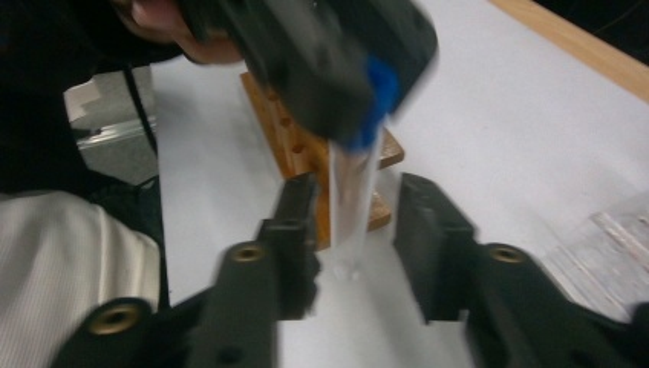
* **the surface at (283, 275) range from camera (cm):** 8.1
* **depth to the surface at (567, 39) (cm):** 47.0
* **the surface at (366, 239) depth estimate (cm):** 26.9
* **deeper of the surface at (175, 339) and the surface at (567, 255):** surface at (567, 255)
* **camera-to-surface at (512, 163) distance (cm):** 31.2
